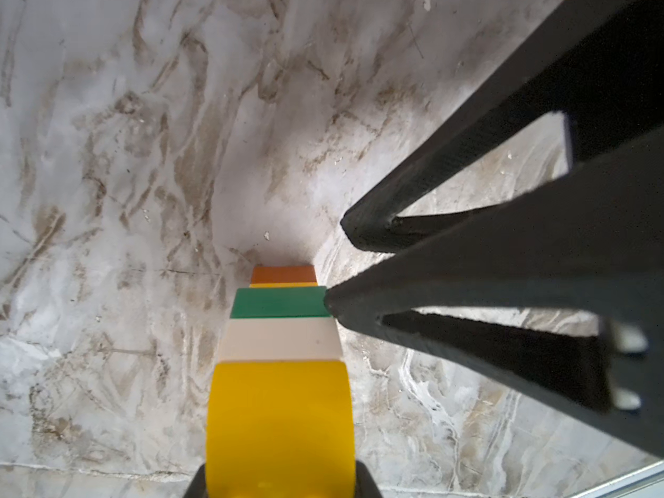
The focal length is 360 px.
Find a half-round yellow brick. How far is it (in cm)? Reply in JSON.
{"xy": [279, 415], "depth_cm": 7.9}
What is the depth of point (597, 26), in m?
0.064
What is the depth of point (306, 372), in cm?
8.4
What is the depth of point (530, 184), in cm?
16.6
